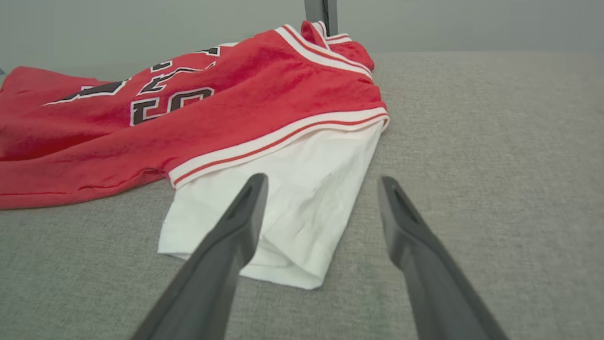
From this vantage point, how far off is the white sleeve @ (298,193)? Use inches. 5.8 in.
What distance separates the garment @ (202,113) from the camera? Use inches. 8.5 in.
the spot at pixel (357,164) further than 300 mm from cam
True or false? False.
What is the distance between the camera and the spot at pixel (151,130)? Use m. 0.209 m.
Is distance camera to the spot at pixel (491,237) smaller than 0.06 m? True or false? False.
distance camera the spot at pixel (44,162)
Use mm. 198 mm.
